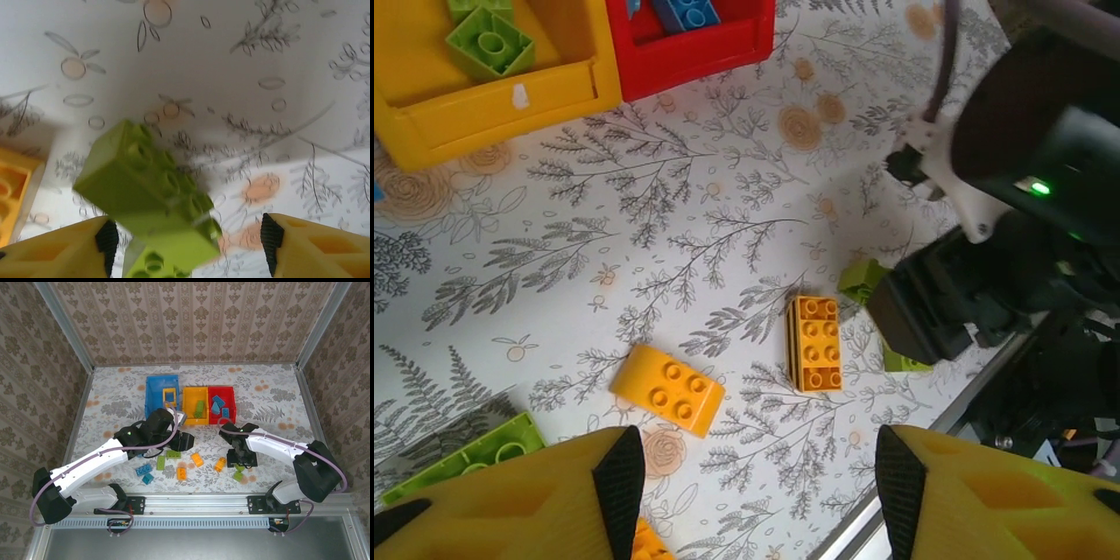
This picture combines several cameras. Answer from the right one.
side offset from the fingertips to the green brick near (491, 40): left 14.6 cm
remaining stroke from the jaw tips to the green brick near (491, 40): 21.1 cm
